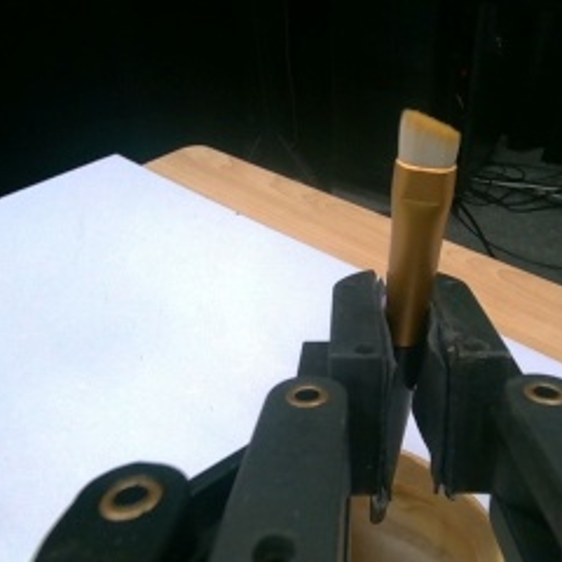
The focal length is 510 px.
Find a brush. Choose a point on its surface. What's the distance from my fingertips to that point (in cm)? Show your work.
Where the fingertips would meet: pixel (392, 320), depth ≈ 11.2 cm
Brush: pixel (425, 176), depth ≈ 8.0 cm
Forward = object depth - fingertip depth = 8.0 - 11.2 = -3.2 cm
Right of the fingertips ≈ 0.3 cm
Down from the fingertips ≈ -2.5 cm
Straight-line distance = √(forward² + right² + down²) = √((-3.2)² + 0.3² + (-2.5)²) = 4.1 cm
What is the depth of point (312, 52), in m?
1.400
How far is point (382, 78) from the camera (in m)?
1.504
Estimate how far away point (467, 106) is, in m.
1.503
